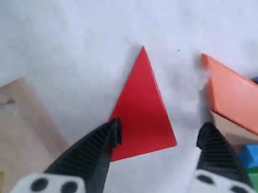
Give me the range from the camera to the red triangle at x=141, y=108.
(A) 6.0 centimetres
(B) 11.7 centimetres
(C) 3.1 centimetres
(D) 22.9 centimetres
(B) 11.7 centimetres
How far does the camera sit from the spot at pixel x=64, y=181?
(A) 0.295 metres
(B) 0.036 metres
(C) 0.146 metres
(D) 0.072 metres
(D) 0.072 metres
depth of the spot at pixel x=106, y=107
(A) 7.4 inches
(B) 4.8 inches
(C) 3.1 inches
(B) 4.8 inches
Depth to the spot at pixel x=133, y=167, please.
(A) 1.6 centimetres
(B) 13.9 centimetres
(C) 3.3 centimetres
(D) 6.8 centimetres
(B) 13.9 centimetres
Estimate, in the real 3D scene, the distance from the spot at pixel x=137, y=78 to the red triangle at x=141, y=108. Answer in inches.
0.8 inches
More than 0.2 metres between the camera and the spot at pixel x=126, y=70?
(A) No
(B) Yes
(A) No
